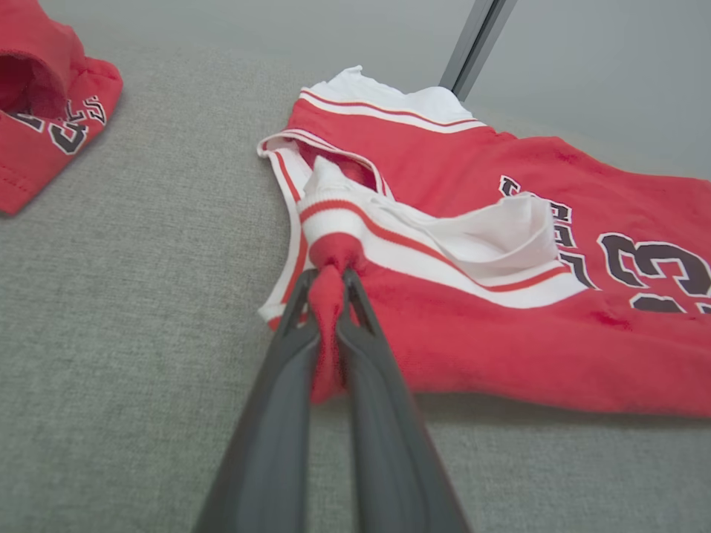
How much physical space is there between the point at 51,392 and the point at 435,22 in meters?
0.73

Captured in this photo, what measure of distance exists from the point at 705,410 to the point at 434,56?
669 mm

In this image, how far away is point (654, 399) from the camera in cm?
15.9

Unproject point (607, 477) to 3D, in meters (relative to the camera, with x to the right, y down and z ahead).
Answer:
(0.105, 0.088, 0.155)

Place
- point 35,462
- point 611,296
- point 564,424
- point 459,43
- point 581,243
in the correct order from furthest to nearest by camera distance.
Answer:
point 459,43 → point 581,243 → point 611,296 → point 564,424 → point 35,462

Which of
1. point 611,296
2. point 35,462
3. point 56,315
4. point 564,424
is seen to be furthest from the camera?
point 611,296

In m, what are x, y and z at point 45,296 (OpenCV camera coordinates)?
(-0.121, 0.012, 0.135)

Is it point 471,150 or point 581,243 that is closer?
point 581,243

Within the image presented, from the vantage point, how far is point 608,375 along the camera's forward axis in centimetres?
15.4

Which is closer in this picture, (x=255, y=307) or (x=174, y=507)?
(x=174, y=507)

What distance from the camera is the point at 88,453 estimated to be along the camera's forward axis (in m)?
0.11

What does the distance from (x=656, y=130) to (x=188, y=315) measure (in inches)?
38.82

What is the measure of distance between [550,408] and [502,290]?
0.06 meters

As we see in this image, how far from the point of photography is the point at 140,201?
6.87 inches

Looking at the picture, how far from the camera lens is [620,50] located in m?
0.65

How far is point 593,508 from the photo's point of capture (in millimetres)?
145

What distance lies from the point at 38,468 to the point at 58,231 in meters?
0.10

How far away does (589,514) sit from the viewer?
0.14 meters

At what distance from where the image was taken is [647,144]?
78.0 centimetres

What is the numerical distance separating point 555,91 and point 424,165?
0.64 metres

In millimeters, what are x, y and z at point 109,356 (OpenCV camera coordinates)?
(-90, 33, 129)

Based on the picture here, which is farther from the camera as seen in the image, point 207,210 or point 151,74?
point 151,74

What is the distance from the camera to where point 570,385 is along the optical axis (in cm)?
14.8
